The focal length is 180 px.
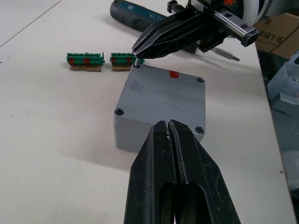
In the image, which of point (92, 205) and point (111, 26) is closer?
point (92, 205)

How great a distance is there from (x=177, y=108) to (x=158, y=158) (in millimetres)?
104

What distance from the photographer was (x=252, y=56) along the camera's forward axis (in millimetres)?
334

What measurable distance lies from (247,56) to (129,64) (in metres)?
0.218

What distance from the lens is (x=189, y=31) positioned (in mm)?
167

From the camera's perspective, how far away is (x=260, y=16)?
18.8cm

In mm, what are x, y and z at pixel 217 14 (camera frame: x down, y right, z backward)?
(-84, 59, -158)

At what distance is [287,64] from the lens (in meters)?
1.129

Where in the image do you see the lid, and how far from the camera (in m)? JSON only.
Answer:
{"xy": [163, 91], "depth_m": 0.172}

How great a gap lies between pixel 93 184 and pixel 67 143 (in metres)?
0.053

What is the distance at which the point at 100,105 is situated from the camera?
0.743ft

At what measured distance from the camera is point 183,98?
0.562 feet

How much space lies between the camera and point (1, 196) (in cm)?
15.5

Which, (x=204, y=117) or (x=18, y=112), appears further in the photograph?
(x=18, y=112)

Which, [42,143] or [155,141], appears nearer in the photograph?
[155,141]

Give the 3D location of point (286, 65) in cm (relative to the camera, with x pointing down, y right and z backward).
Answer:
(-28.8, 85.6, -113.2)

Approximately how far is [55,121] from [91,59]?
10.1 cm

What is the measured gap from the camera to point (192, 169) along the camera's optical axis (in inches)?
2.41
